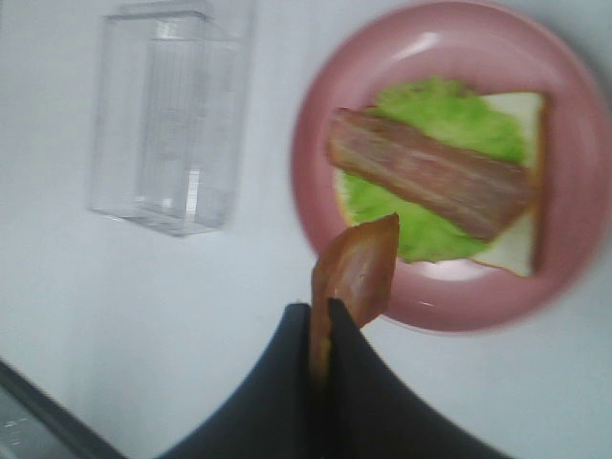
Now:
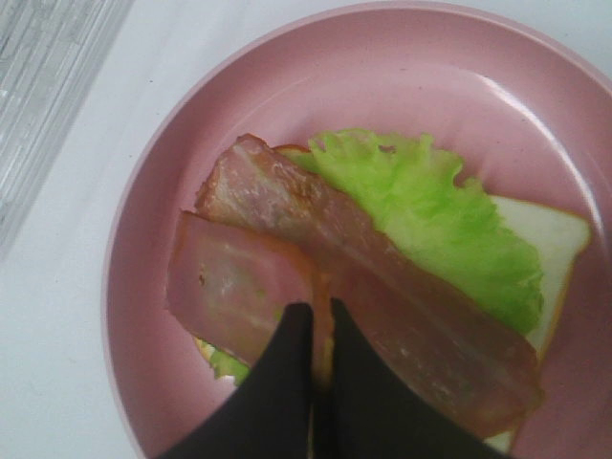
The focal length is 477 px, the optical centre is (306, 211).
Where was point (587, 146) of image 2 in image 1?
[534, 50]
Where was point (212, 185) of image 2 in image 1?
[331, 141]
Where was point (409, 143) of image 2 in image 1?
[430, 83]
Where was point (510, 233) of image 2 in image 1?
[498, 112]
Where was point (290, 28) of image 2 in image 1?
[348, 43]
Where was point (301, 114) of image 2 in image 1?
[368, 88]
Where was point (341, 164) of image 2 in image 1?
[396, 107]
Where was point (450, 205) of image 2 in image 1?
[461, 108]
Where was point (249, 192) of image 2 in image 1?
[350, 138]
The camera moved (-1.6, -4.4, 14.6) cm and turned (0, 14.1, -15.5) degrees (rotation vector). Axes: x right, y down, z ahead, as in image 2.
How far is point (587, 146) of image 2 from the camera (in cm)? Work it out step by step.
Match in image 1: (534, 50)
Lens distortion: small
Corrected for the turn = (534, 50) rotated by (0, -14.1, 15.5) degrees = (434, 110)
Parallax in x = 434 - 587 = -153 px
Pixels from centre = 434 - 306 = 128 px
Depth = (focal length * move right - pixels from centre * move ahead) / parallax = (477 * (-1.6) - 128 * 14.6) / (-153) = (-763.2 - 1868.8) / (-153) = -2632 / (-153) = 17.2 cm
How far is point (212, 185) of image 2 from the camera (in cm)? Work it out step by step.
Match in image 1: (331, 141)
Lens distortion: small
Corrected for the turn = (331, 141) rotated by (0, -14.1, 15.5) degrees = (232, 133)
Parallax in y = 133 - 185 = -52 px
Pixels from centre = 133 - 211 = -78 px
Depth = (focal length * move down - pixels from centre * move ahead) / parallax = (477 * (-4.4) - (-78) * 14.6) / (-52) = (-2098.8 - (-1138.8)) / (-52) = -960 / (-52) = 18.5 cm
